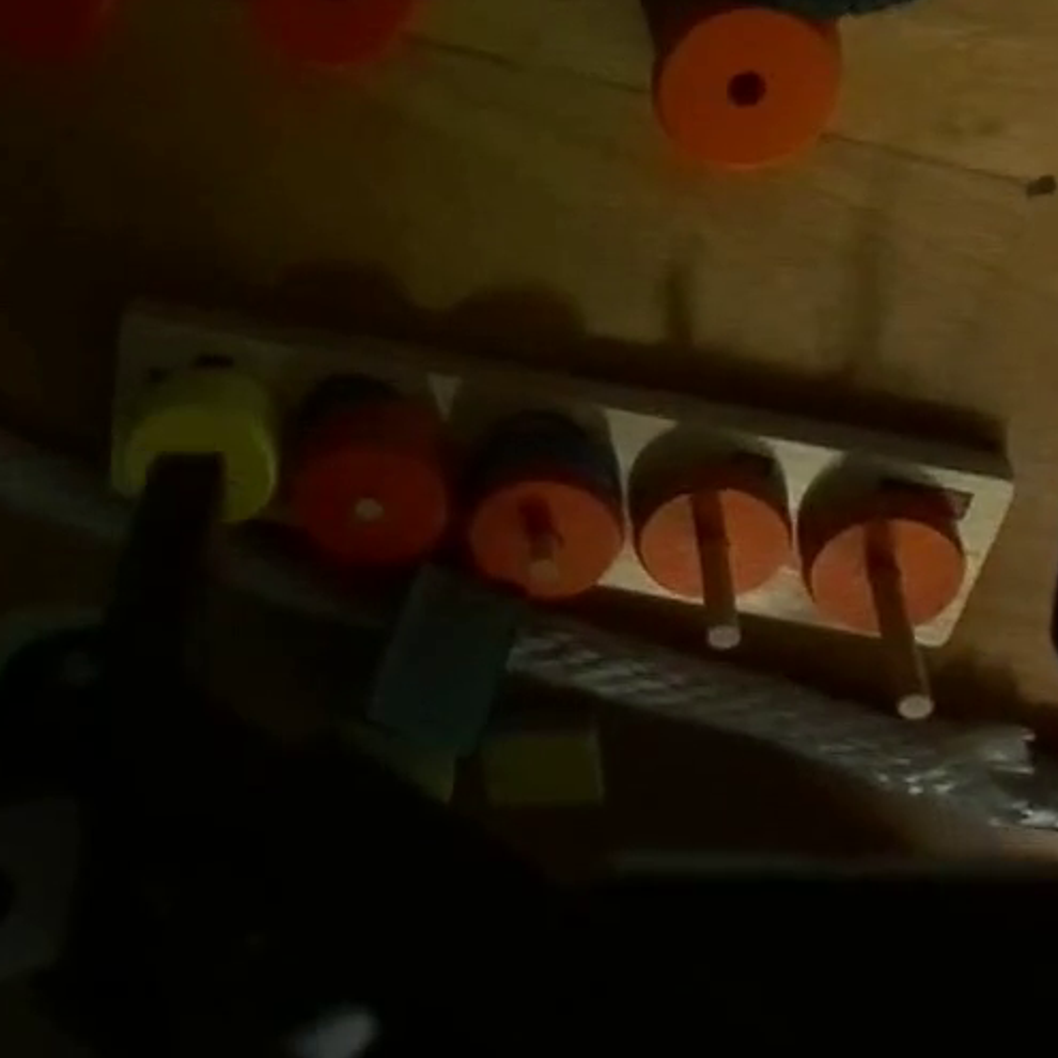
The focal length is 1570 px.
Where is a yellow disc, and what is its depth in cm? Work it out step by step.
Position in the image: (204, 411)
Edges: (129, 419), (276, 457)
Size in the image = √((276 − 129)² + (457 − 419)²) = 152 px
Physical size ≈ 3.5 cm
Depth = focal length × physical size ÷ size in the image = 1570 × 3.5 ÷ 152 = 36.2 cm
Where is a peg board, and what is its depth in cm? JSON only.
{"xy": [838, 460], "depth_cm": 36.9}
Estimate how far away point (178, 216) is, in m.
0.372
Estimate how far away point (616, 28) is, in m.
0.335
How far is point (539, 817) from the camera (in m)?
0.459
